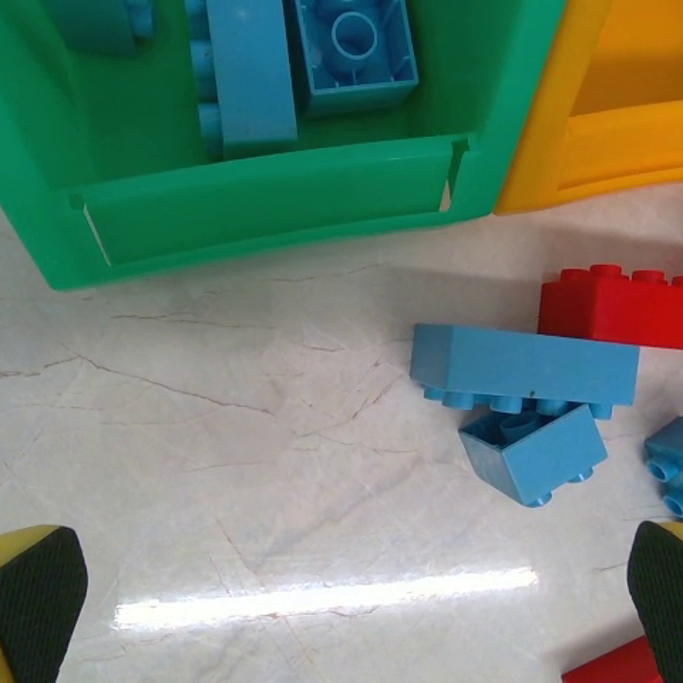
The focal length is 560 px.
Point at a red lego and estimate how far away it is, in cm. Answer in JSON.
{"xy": [598, 305], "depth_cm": 16.9}
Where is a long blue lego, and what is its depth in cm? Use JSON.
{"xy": [466, 366], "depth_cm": 16.0}
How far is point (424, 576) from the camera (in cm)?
19.3
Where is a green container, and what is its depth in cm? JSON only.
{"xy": [86, 145], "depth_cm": 15.7}
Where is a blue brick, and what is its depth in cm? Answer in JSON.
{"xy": [525, 454], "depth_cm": 16.5}
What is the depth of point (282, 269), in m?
0.178
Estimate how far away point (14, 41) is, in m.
0.111
